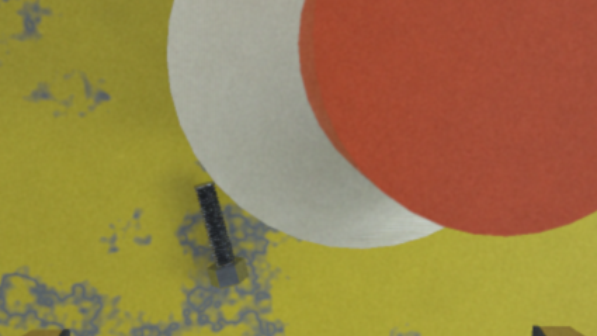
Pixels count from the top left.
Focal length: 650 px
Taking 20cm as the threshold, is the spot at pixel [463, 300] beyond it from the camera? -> Yep.
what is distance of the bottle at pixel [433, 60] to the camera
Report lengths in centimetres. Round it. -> About 5cm.
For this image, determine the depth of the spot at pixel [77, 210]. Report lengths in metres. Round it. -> Roughly 0.24m from the viewpoint.
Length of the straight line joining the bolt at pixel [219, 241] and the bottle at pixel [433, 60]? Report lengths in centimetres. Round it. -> I'd say 20cm.
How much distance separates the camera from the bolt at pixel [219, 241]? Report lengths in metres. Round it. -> Roughly 0.24m.
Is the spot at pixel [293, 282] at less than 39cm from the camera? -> Yep.
